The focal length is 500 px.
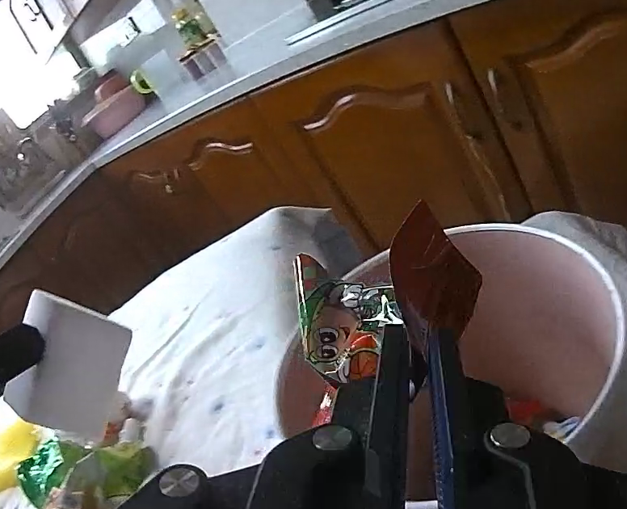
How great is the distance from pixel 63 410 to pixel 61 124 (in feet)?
6.255

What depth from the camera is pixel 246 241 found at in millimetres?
545

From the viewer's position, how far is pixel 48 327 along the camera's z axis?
179mm

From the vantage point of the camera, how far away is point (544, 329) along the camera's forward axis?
32.1 centimetres

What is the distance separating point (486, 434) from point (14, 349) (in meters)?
0.172

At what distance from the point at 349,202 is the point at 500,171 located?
0.337 meters

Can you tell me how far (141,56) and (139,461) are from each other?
1897 mm

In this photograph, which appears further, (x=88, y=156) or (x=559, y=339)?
(x=88, y=156)

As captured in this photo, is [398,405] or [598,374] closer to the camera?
[398,405]

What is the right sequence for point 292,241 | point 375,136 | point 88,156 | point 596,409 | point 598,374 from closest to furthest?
point 596,409, point 598,374, point 292,241, point 375,136, point 88,156

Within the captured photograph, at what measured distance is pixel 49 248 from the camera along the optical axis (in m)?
1.449

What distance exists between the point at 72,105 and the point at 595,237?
1.969 meters

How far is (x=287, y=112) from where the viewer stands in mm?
895

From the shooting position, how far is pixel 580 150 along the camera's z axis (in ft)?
2.088

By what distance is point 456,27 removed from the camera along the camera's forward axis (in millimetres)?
600

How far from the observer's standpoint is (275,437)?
302mm

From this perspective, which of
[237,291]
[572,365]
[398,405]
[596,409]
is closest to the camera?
[398,405]

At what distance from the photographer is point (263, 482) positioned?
70 millimetres

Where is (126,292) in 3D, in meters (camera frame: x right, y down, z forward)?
(-0.634, 0.133, 1.593)

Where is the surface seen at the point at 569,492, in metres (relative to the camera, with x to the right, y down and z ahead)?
(0.036, 0.037, 0.061)

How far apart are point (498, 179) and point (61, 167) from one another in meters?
1.685

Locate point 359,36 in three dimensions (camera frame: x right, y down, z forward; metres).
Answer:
(0.060, -0.320, 0.683)

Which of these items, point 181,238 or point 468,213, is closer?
point 468,213
